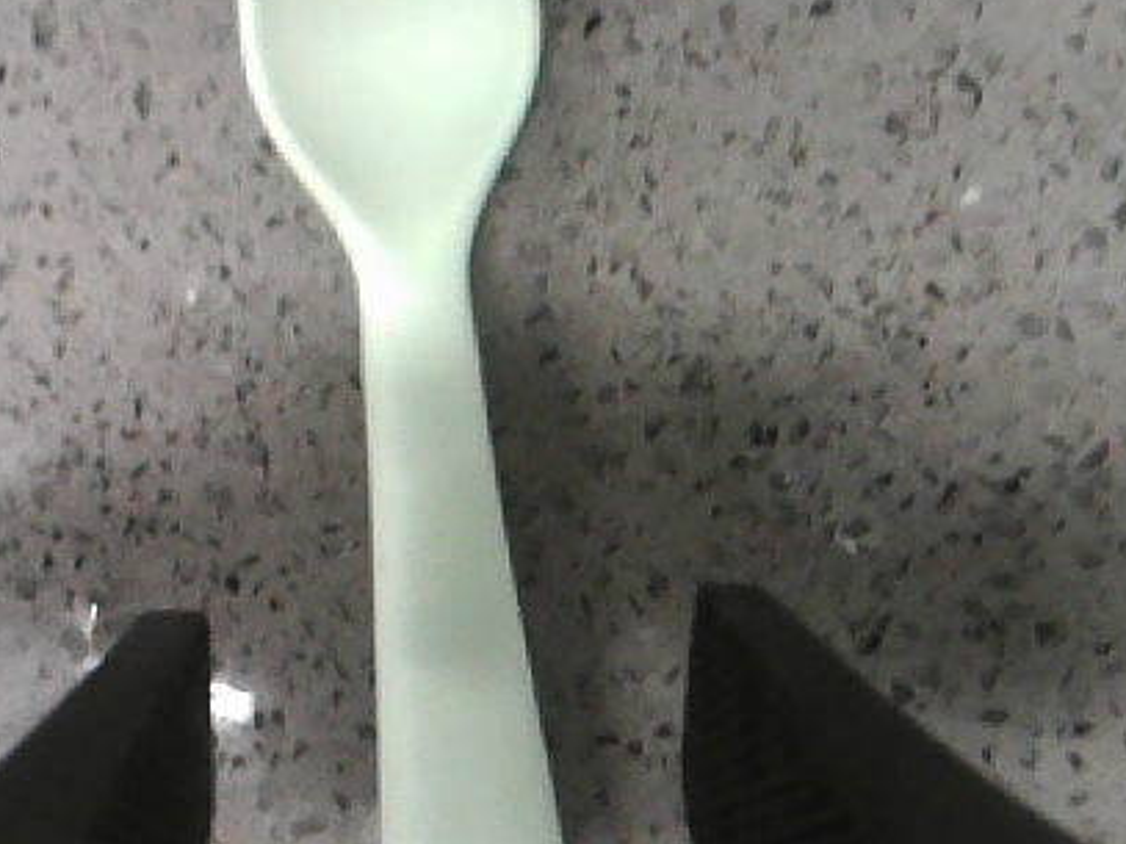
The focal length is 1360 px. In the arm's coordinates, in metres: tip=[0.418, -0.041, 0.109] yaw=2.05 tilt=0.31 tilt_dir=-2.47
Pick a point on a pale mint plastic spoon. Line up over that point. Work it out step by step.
Pale mint plastic spoon: at (391, 9)
Going straight down, the gripper lands at: (458, 606)
Gap right in the image ≈ -0.010 m
Gap up in the image ≈ 0.066 m
Image right, in the arm's axes = (cos(yaw), sin(yaw)) = (cos(2.05), sin(2.05)) = (-0.461, 0.887)
Image up, in the arm's axes = (-sin(yaw), cos(yaw)) = (-0.887, -0.461)
Move = gap right × image right + gap up × image up = -0.010 × (-0.461, 0.887) + 0.066 × (-0.887, -0.461) = (-0.054, -0.039) m
Target = tip + move = (0.418, -0.041) + (-0.054, -0.039) = (0.364, -0.080) m
Length of the move = √((-0.054)² + (-0.039)²) = 0.067 m
Lined up to begin with (within 0.02 m)? 0.067 ≥ 0.02, so no
